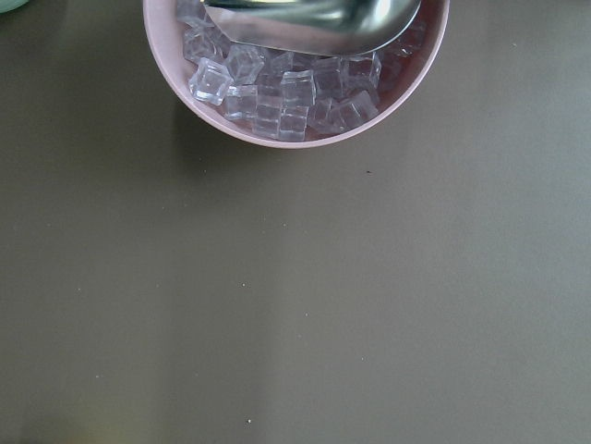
**camera to the point at (308, 121) distance pls
Report lengths in centimetres. Roughly is fine. Leave out the unit.**
32

**What's the distance to the point at (393, 296) from the camera position? Report lengths in centimetres. Roughly is fine. Leave out the unit.**
36

**Could you estimate how far the point at (249, 225) is from the camera? Report lengths in centimetres. Roughly is fine. Leave out the unit.**
37

**Is the point at (2, 56) farther from the camera than the point at (286, 127)? Reply YES or NO.**
YES.

**What's the camera's distance to the point at (313, 330)? Report lengths in centimetres. Roughly is fine. Leave out the unit.**
36

